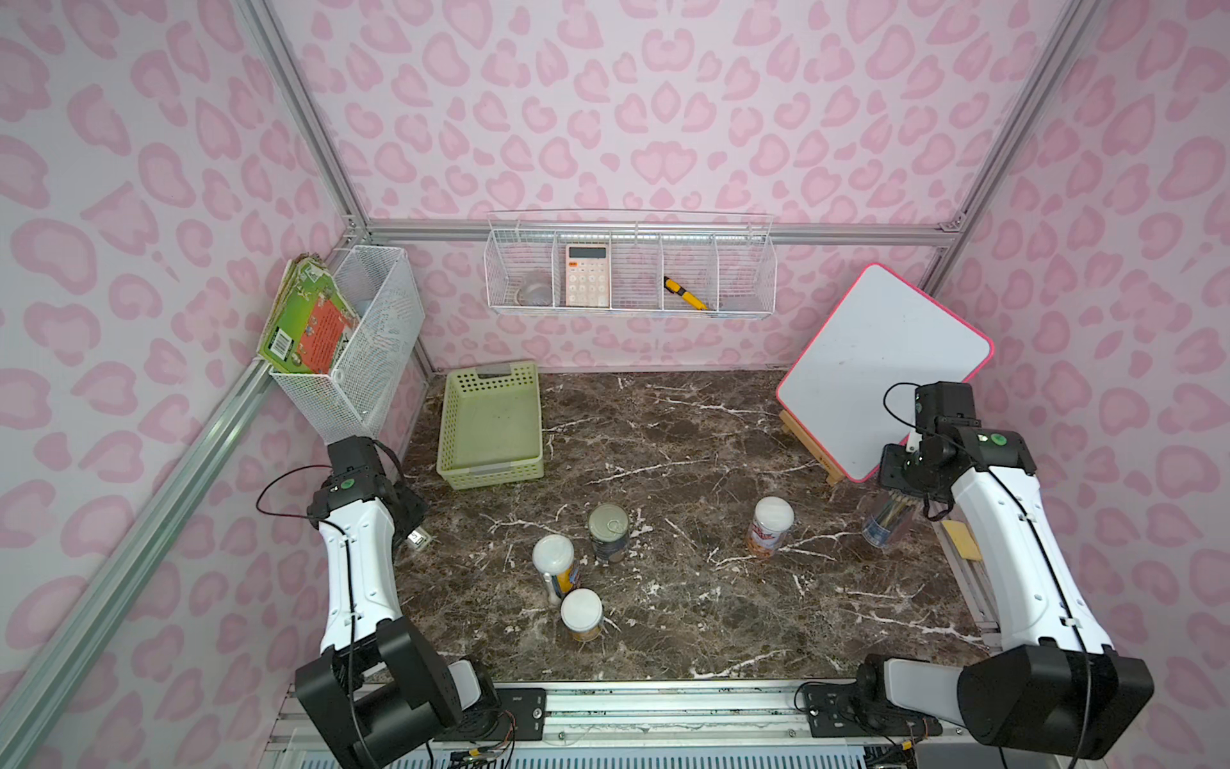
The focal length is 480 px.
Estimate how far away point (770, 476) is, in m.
1.03
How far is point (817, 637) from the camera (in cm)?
82.5
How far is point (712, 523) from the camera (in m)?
0.96
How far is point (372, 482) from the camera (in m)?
0.56
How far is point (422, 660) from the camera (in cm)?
41.2
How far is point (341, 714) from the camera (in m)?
0.39
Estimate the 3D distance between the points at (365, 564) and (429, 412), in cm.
73.7
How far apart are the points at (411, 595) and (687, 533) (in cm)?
52.4
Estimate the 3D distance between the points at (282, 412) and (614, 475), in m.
0.60
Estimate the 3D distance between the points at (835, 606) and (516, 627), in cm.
56.7
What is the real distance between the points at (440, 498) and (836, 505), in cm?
82.2
